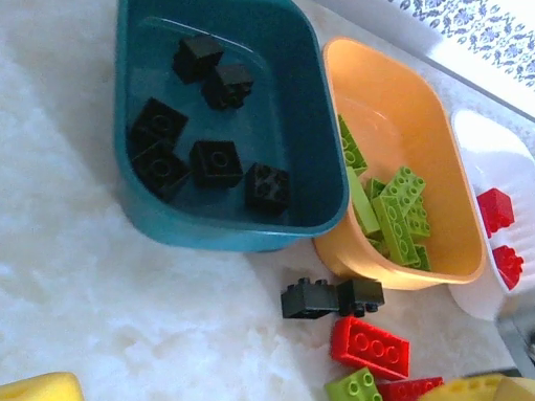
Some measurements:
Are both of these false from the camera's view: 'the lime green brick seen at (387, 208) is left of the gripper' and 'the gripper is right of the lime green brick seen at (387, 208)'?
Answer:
yes
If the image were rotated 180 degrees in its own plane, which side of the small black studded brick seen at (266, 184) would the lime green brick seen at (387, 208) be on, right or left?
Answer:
left
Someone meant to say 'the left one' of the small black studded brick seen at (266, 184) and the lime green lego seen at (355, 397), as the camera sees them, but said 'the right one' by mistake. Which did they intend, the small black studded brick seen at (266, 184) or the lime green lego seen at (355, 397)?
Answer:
the small black studded brick
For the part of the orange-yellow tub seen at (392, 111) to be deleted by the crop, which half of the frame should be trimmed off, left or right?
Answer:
right
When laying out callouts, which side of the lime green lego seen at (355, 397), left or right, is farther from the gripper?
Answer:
right
